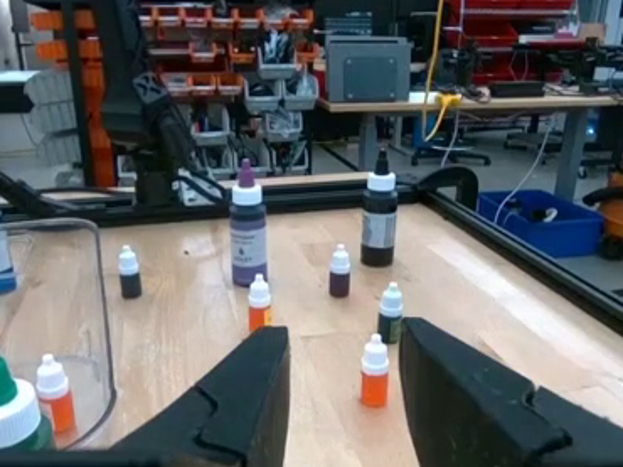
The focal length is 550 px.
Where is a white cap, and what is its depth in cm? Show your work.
Position in the image: (51, 380)
Edge pixels: (53, 356), (53, 398)
Apparent size = 398 - 356 = 42 px
Real size ~ 2.5 cm
Depth = focal length * real size / apparent size = 550 * 2.5 / 42 = 32.7 cm
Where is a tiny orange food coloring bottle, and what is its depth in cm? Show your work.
Position in the image: (374, 361)
Edge pixels: (374, 334), (374, 407)
Apparent size = 407 - 334 = 73 px
Real size ~ 4.7 cm
Depth = focal length * real size / apparent size = 550 * 4.7 / 73 = 35.4 cm
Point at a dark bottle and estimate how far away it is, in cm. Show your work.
Position in the image: (381, 198)
Edge pixels: (377, 266), (383, 149)
Apparent size = sqrt((383 - 377)**2 + (266 - 149)**2) = 117 px
Real size ~ 12.0 cm
Depth = focal length * real size / apparent size = 550 * 12.0 / 117 = 56.4 cm
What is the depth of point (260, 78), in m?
2.086
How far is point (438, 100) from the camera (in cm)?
213.0
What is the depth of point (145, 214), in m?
0.689
